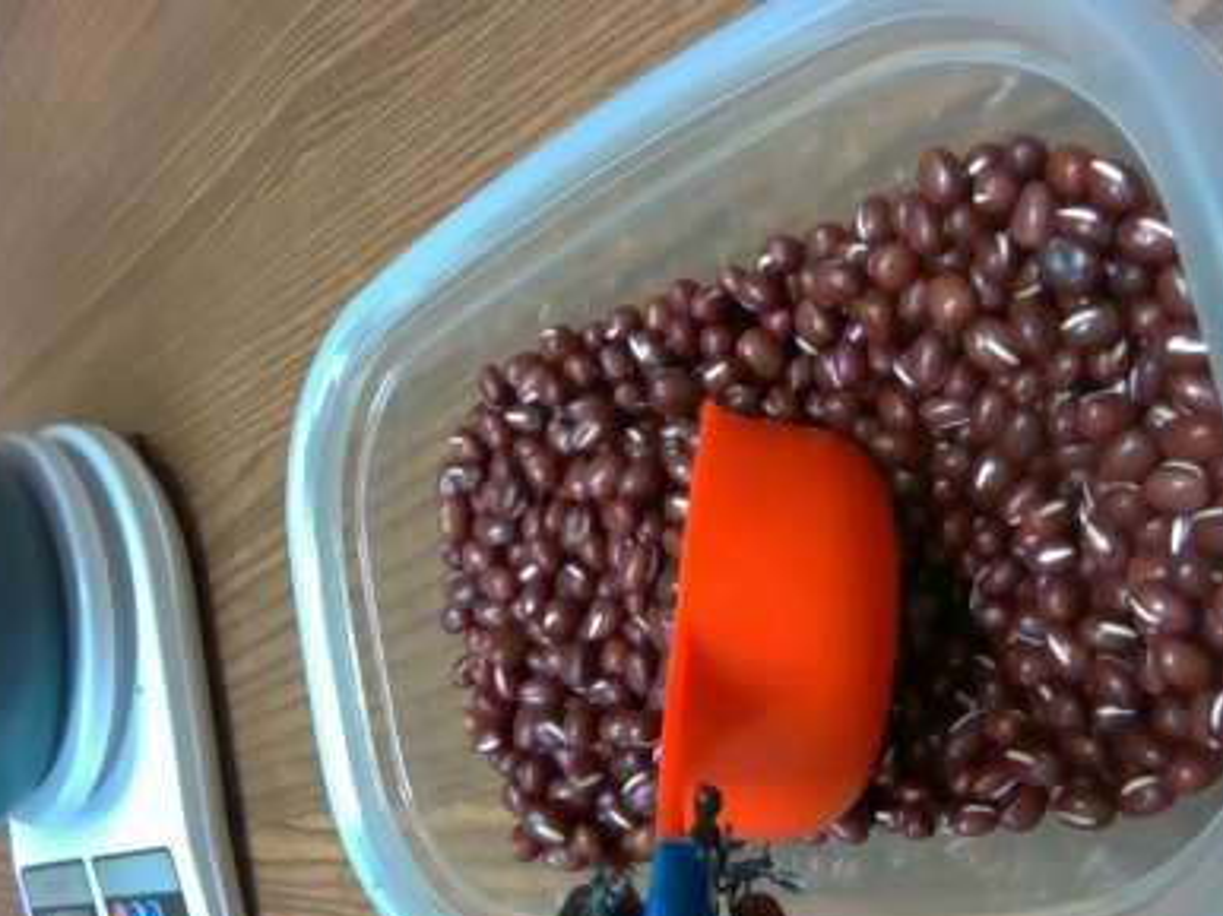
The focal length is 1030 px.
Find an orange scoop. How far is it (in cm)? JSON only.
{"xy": [790, 556], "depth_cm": 13.0}
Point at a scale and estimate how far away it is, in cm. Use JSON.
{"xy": [121, 835], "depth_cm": 35.3}
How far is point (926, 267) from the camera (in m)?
0.140
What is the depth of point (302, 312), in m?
0.314
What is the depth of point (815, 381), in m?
0.150
